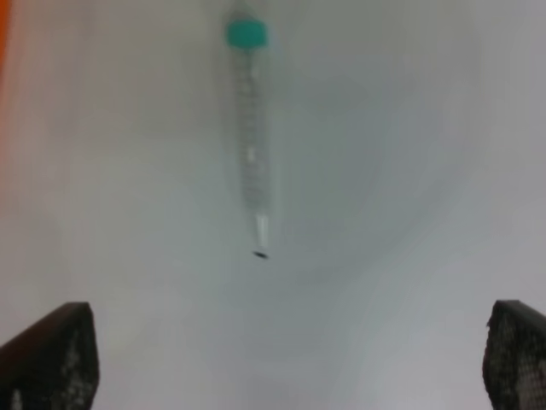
Input: Estimate depth: the surface at 185,184.
[a] 273 millimetres
[b] 70 millimetres
[c] 110 millimetres
[d] 173 millimetres
Output: [a] 273 millimetres
Input: the depth at the tube at pixel 250,128?
[a] 490 millimetres
[b] 269 millimetres
Output: [b] 269 millimetres
Input: What's the depth to the surface at 354,92?
[a] 266 millimetres
[b] 78 millimetres
[c] 144 millimetres
Output: [a] 266 millimetres
Input: depth of the surface at 310,332
[a] 281 millimetres
[b] 142 millimetres
Output: [a] 281 millimetres
Input: Work out how much farther the surface at 149,337 lies from the camera than the surface at 14,390 does.
[a] 342 millimetres
[b] 116 millimetres
[c] 68 millimetres
[d] 199 millimetres
Output: [d] 199 millimetres
Input: how far away is the surface at 14,390 from the tube at pixel 250,128
[a] 324 millimetres
[b] 201 millimetres
[c] 124 millimetres
Output: [b] 201 millimetres
